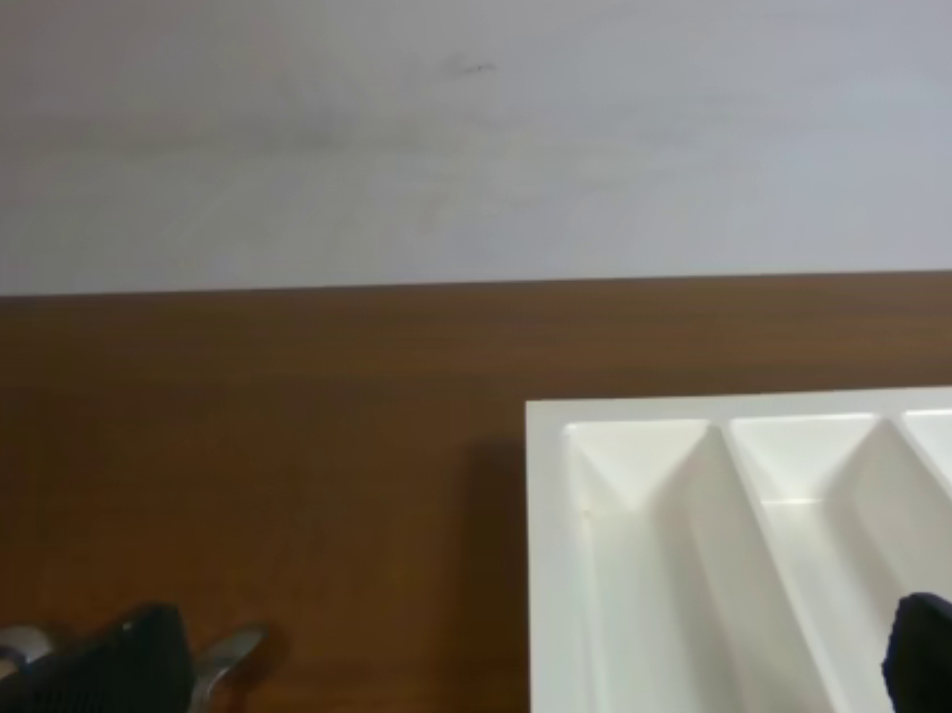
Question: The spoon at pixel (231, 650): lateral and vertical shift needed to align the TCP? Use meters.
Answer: 0.12m to the left and 0.15m down, roughly.

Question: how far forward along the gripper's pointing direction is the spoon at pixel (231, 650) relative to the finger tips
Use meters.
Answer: That'd be 0.14m.

